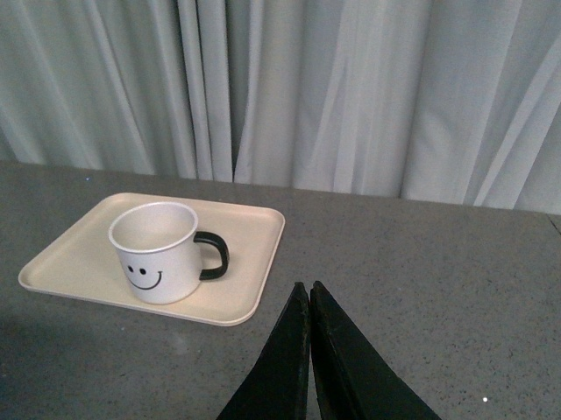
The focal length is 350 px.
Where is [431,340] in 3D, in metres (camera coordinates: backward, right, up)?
(-0.357, 0.155, -0.131)

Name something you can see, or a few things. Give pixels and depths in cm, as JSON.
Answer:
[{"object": "plate", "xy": [61, 263], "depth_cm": 46.2}, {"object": "mug", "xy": [156, 252], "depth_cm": 34.2}]

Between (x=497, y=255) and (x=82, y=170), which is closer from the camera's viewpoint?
(x=497, y=255)

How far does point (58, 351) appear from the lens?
0.349 metres

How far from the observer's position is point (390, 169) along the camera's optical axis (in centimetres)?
59.3

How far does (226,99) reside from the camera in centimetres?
55.8

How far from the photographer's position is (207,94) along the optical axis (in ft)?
1.853

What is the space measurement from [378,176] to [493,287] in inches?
9.99

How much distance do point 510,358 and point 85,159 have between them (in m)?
0.756

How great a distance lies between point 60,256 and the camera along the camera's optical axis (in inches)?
18.69

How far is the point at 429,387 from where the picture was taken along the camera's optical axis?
0.315m

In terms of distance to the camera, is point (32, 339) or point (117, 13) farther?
point (117, 13)

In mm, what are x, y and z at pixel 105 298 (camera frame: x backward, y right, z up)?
(-408, -206, -100)

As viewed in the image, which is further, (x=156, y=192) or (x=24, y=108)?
(x=24, y=108)

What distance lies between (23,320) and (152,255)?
0.180m

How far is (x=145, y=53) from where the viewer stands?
562mm

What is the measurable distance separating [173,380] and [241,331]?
0.081 meters

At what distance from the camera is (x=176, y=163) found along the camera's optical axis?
0.667 metres
